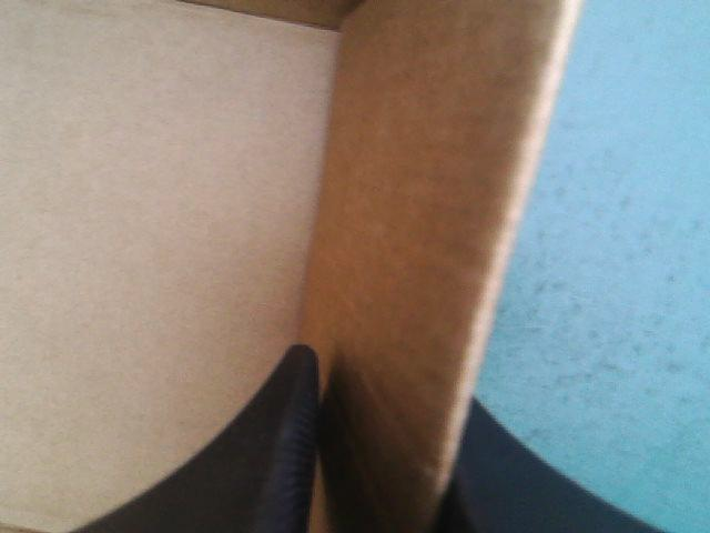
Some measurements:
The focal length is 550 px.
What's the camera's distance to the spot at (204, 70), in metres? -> 0.170
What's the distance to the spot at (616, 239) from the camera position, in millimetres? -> 173
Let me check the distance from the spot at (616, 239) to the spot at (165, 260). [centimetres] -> 14.3
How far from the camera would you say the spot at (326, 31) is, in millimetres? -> 167
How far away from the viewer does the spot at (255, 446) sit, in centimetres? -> 7.9
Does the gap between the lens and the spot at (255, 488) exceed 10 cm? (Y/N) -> N.
